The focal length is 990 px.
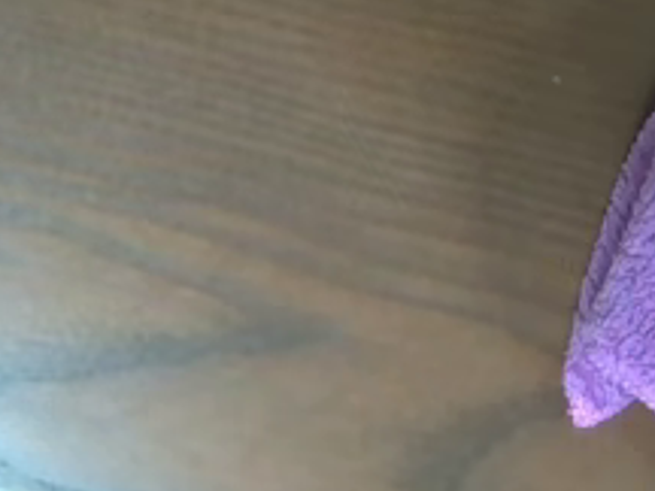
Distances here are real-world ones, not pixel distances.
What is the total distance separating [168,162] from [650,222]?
0.428 ft

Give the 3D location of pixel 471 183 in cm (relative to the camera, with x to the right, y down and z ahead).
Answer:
(4.1, -1.8, 28.2)

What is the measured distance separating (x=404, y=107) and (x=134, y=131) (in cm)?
7.6

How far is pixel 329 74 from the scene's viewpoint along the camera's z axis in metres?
0.278

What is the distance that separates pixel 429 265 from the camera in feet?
0.925

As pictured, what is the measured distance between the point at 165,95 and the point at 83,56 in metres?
0.025

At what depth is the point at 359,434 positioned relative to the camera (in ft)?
0.923

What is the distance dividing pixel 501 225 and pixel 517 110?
34 millimetres

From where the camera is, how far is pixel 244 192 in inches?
10.89

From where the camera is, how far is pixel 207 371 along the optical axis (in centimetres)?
27.7

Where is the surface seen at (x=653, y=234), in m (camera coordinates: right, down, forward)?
(0.083, -0.003, 0.252)

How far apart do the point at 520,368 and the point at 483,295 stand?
0.076 feet

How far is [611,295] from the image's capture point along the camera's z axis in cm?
25.6

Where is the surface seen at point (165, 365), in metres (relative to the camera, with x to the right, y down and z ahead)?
(-0.045, 0.033, 0.276)

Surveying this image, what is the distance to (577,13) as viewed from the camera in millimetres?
284

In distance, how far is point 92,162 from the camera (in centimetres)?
27.3

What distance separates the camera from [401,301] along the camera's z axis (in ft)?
0.923

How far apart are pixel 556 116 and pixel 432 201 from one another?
1.75 inches
